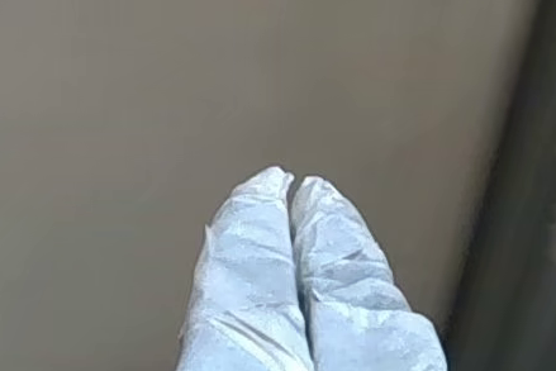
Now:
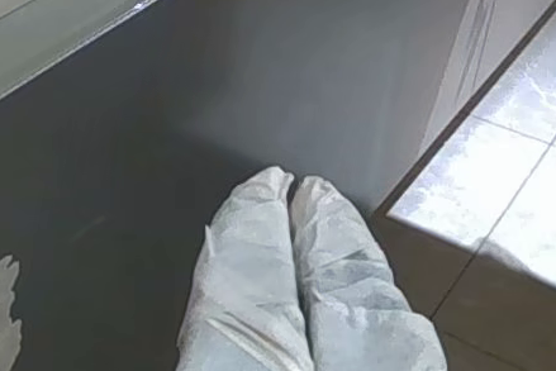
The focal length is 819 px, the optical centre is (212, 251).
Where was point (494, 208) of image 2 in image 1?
out of view
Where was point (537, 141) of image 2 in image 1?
out of view
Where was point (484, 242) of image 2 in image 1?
out of view
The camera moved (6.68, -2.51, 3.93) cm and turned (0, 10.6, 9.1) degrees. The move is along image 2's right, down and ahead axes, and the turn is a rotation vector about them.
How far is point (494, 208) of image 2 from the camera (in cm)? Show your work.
Same point in image 1: out of view, so can't triangulate
Depth by eye ≈ 157.2 cm
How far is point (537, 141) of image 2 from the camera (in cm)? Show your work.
Same point in image 1: out of view, so can't triangulate
Depth by eye ≈ 172.0 cm
